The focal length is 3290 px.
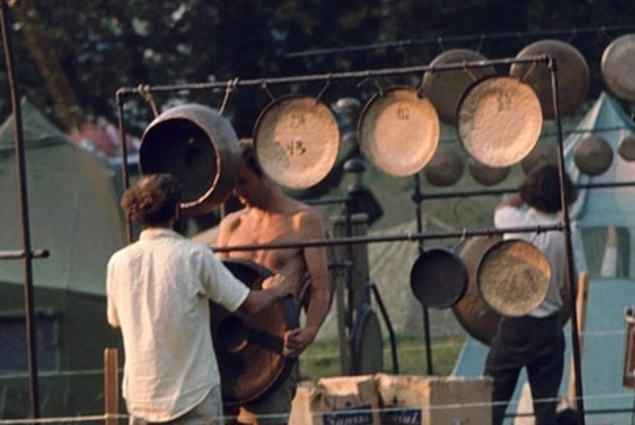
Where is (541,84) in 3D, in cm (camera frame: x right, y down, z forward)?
(131, -75, 1934)

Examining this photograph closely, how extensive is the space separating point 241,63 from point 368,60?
145cm

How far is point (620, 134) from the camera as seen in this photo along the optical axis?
1072 inches

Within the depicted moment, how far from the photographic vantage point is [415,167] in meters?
14.6

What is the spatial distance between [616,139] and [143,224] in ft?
48.8

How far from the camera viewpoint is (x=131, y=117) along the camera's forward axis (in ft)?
124

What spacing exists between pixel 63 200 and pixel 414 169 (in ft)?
28.7

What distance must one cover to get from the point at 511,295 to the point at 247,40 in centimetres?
2177

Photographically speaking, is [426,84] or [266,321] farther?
[426,84]

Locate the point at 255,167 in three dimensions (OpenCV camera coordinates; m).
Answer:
(-0.26, -0.19, 14.04)

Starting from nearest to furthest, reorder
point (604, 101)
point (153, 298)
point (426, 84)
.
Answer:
point (153, 298) < point (426, 84) < point (604, 101)

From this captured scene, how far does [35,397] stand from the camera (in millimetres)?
13902

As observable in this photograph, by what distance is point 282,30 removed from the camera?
3602 cm

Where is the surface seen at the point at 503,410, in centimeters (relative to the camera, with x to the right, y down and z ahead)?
(101, 107, 1786)

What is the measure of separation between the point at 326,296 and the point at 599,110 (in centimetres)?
1318

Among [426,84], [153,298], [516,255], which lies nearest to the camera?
[153,298]

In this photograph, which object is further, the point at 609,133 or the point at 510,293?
the point at 609,133

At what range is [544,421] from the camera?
18.1 metres

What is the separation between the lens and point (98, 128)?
4252 centimetres

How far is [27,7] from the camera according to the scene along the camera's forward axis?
35.4 metres

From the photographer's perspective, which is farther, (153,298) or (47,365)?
(47,365)

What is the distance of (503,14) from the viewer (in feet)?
118

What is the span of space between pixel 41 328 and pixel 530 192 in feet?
22.1
